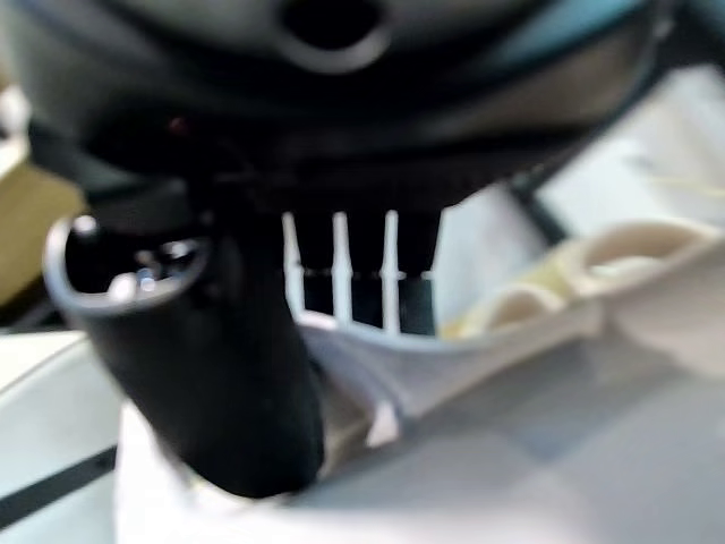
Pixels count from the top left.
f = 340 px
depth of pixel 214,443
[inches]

3.2 in.

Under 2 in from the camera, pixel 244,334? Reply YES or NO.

NO.

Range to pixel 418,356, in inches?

4.0 in.

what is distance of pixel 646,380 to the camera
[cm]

9.9 cm.

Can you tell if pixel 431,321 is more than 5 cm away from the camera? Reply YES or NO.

YES.

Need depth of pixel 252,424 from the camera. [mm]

80 mm.

